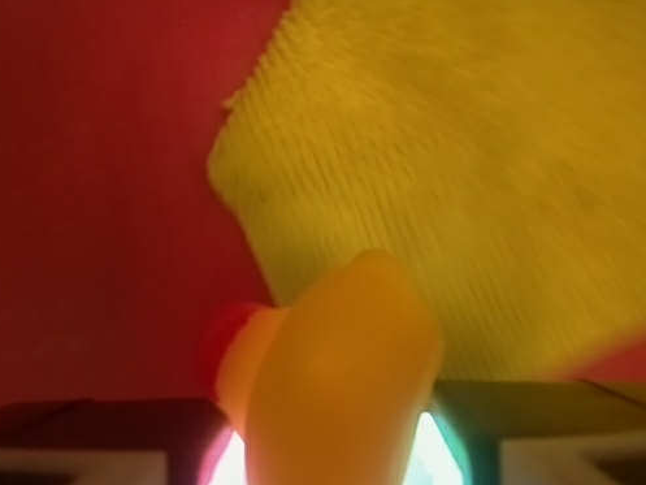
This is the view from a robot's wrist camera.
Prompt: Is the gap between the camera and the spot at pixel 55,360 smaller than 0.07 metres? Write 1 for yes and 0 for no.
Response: 0

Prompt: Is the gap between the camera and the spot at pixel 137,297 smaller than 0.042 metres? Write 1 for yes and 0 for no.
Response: 0

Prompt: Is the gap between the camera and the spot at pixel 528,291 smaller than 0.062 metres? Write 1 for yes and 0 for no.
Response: 0

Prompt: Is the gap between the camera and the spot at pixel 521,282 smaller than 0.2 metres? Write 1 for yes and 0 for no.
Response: 1

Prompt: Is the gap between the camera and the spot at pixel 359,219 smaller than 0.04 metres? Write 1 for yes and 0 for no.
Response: 0

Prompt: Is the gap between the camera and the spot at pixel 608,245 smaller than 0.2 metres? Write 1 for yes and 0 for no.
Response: 1

